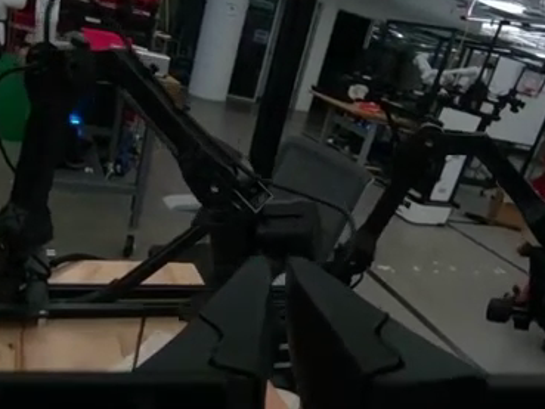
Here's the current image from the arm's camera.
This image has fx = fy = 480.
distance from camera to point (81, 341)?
0.70 meters.
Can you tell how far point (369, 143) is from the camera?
4.55 meters.
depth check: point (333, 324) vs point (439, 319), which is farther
Point (439, 319).
